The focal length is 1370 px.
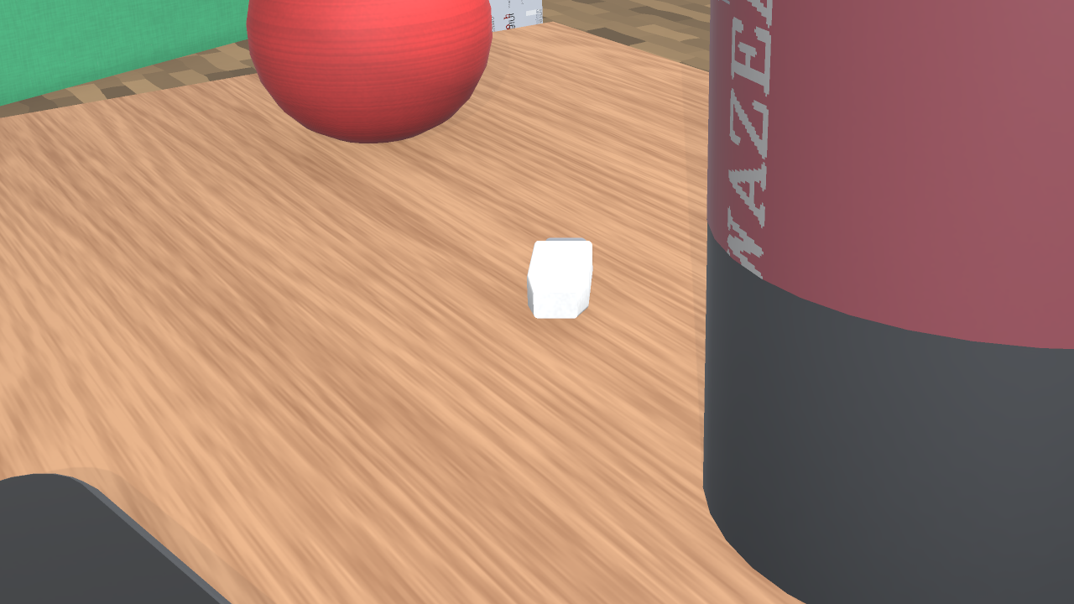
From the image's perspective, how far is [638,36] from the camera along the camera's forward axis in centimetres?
326.1

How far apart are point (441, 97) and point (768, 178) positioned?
182 mm

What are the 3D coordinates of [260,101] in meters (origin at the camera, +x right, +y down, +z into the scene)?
(-0.077, -0.056, 0.380)

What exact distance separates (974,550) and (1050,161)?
4.5 centimetres

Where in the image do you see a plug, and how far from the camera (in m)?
(560, 278), 0.243 m

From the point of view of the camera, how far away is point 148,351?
0.238m

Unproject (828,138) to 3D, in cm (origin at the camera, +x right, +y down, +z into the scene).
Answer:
(3.0, -1.7, 14.3)

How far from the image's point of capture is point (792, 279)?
0.153 meters

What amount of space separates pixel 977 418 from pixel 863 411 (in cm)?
1.2

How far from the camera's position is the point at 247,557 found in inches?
7.08

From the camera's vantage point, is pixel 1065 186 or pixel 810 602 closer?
pixel 1065 186

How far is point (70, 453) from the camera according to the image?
0.206 m

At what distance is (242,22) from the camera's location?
11.003ft

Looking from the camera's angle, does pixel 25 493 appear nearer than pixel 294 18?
Yes

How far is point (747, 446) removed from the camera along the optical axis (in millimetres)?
169

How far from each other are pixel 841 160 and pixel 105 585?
9.7cm

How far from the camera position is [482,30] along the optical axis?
1.073 ft

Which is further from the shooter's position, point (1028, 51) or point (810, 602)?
point (810, 602)
